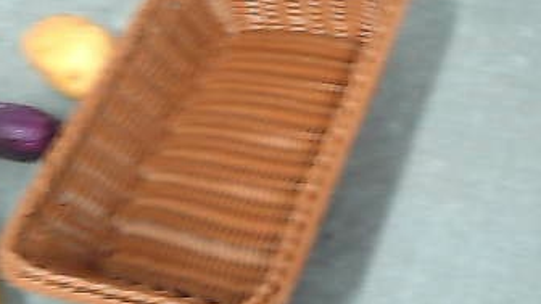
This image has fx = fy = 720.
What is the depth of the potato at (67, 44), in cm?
52.7
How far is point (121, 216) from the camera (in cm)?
50.0
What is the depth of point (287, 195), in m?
0.480
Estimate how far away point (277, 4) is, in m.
0.536
